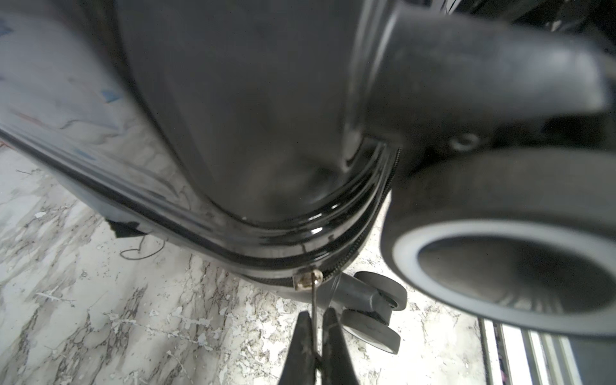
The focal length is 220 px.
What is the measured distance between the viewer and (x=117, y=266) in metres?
0.252

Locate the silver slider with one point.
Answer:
[307,279]

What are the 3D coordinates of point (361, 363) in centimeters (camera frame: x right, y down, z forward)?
(5.3, 16.1, 22.0)

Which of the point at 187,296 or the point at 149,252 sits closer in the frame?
the point at 187,296

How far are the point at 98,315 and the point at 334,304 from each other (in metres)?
0.251

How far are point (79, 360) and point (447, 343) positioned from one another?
1.228 ft

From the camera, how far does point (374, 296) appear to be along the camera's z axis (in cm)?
17.7

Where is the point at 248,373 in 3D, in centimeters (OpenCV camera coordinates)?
(-6.0, 16.3, 21.0)

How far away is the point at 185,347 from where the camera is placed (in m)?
0.218

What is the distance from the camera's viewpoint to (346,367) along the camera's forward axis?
60 mm

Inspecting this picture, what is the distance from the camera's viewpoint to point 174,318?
0.230 metres

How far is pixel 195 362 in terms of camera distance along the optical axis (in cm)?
21.3

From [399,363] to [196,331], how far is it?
0.213 m

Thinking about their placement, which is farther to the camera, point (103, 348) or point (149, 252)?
point (149, 252)

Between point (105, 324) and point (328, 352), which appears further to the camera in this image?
point (105, 324)

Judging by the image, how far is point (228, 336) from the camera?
22.4cm

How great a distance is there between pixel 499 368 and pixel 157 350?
1.159ft

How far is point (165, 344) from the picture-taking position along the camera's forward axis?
218mm

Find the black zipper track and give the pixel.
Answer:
(376, 214)
